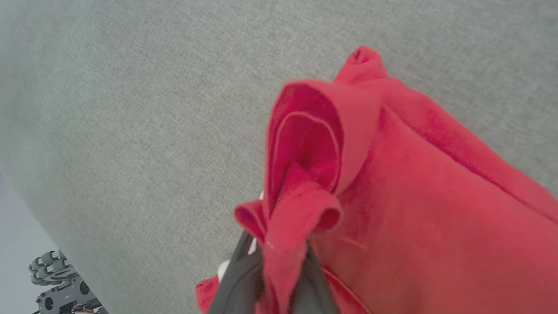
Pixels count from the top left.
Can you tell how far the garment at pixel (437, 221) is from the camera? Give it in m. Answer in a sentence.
I'd estimate 0.122 m.

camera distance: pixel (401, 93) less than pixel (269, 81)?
Yes

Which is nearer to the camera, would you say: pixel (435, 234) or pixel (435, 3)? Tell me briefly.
pixel (435, 234)

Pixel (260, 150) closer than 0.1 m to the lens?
No

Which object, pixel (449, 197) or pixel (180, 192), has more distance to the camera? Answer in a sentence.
Pixel (180, 192), it's more distant.

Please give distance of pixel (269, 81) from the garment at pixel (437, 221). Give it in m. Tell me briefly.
Somewhere around 0.123 m.

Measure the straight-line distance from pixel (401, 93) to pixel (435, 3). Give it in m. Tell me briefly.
0.069 m

